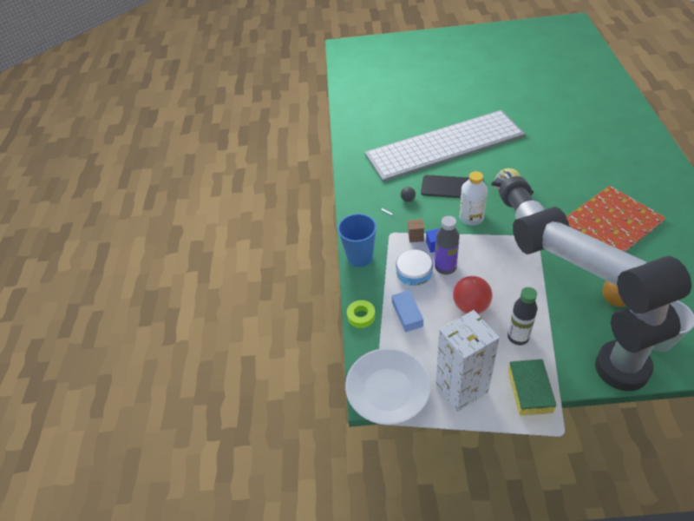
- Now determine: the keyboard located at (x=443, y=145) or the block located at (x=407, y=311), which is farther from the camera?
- the keyboard
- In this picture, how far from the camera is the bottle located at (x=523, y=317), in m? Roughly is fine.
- The camera is 1.1m from the bottle located at (x=523, y=317).
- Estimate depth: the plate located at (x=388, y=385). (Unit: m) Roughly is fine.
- Looks like 1.2m.
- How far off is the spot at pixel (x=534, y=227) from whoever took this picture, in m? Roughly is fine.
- That's 1.1m.
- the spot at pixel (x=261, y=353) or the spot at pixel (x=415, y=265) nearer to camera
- Closer: the spot at pixel (x=415, y=265)
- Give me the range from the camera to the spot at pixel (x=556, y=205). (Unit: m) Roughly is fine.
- The camera is 1.5m from the spot at pixel (x=556, y=205).
